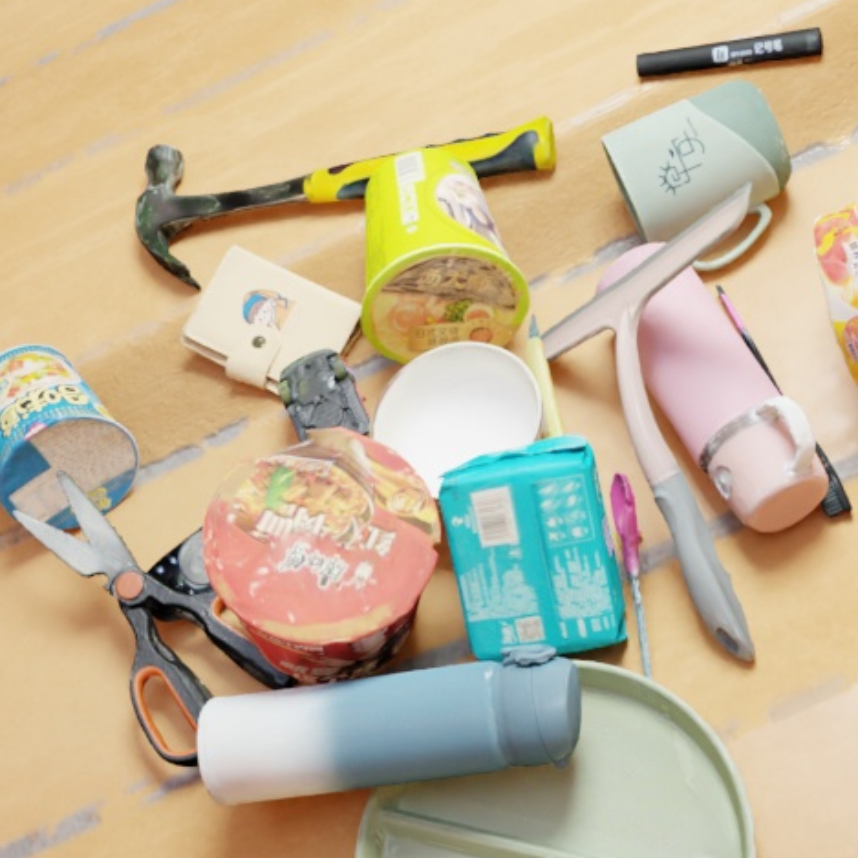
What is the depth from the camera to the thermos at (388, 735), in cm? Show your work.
Edge pixels: (197, 752), (581, 702)
Physical size across the line of sight: about 22.1 cm
Size in pixels = sqrt((581 - 197)^2 + (752 - 702)^2) = 387 px
Focal length: about 1680 px
Depth = focal length * physical size / size in pixels = 1680 * 22.1 / 387 = 95.9 cm
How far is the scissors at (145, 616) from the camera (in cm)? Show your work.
Edge pixels: (48, 473), (202, 713)
Physical size across the line of sight: about 18.4 cm
Size in pixels = sqrt((202 - 48)^2 + (713 - 473)^2) = 285 px
Depth = focal length * physical size / size in pixels = 1680 * 18.4 / 285 = 108.5 cm
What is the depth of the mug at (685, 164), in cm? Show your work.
Edge pixels: (628, 210), (787, 144)
Physical size across the line of sight: about 11.3 cm
Size in pixels = sqrt((787 - 628)^2 + (210 - 144)^2) = 172 px
Depth = focal length * physical size / size in pixels = 1680 * 11.3 / 172 = 110.4 cm
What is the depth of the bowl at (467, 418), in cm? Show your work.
Edge pixels: (374, 440), (524, 358)
Physical size across the line of sight: about 10.9 cm
Size in pixels = sqrt((524 - 374)^2 + (440 - 358)^2) = 171 px
Depth = focal length * physical size / size in pixels = 1680 * 10.9 / 171 = 107.1 cm
